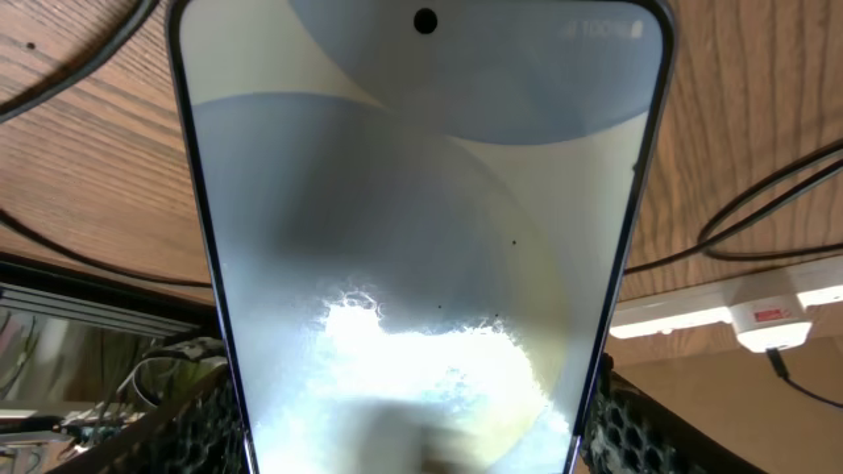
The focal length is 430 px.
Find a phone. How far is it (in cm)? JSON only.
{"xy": [419, 132], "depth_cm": 6.5}
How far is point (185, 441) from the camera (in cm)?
6.9
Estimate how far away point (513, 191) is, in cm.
6.9
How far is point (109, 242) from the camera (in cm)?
26.2
